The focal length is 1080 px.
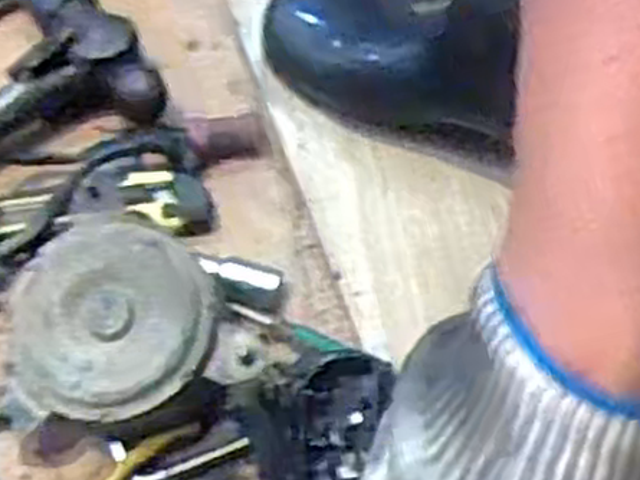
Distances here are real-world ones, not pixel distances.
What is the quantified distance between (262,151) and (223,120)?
0.029 metres

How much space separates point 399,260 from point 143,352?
0.183m

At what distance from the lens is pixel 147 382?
0.513m

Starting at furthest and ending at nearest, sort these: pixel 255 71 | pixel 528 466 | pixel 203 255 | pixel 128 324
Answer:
pixel 255 71, pixel 203 255, pixel 128 324, pixel 528 466

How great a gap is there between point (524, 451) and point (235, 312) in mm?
336

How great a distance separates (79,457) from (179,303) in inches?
4.13

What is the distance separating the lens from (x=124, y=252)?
531 mm

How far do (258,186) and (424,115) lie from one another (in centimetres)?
10.7

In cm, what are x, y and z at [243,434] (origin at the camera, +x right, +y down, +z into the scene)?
(-3.9, 10.0, 56.4)

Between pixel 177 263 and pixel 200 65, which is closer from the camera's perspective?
pixel 177 263

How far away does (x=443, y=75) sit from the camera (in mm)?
604

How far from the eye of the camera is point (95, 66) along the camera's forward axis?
24.29 inches

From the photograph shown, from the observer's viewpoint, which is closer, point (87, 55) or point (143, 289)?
point (143, 289)

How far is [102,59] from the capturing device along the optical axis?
617 mm

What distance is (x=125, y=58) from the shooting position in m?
0.621

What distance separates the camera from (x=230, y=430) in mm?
565

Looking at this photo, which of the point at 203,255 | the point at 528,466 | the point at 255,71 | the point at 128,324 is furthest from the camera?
the point at 255,71

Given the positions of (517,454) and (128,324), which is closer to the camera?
(517,454)

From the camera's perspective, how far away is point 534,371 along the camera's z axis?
28.1cm

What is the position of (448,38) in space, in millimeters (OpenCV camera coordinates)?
(69, -108, 577)

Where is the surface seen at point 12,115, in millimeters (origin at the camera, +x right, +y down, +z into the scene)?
(-172, -70, 612)

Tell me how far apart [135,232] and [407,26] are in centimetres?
21.7

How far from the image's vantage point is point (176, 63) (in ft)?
2.184
